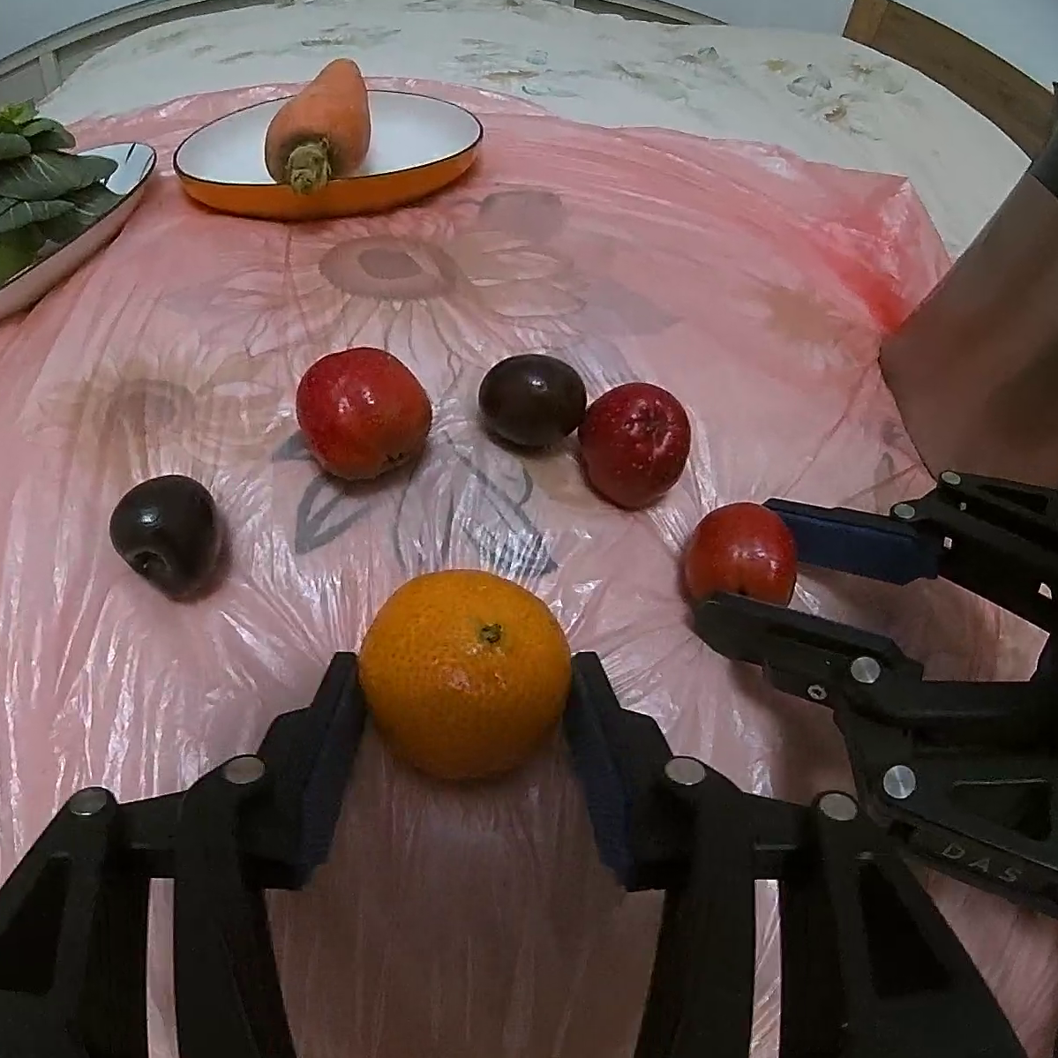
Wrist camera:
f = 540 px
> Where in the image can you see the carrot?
321,126
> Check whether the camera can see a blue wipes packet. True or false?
False
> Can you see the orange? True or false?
True
